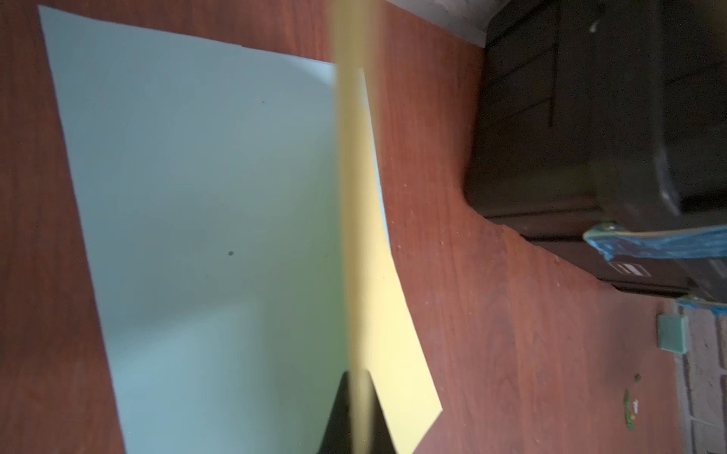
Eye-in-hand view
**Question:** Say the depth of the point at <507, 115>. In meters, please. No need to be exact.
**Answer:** 0.20 meters

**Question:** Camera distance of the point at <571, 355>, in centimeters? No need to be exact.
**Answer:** 32 centimeters

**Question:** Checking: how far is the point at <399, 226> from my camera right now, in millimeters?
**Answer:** 188 millimeters

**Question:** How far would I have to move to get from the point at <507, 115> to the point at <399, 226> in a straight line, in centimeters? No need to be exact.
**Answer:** 12 centimeters

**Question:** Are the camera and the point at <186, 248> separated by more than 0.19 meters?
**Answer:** no

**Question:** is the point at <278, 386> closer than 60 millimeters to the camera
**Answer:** no

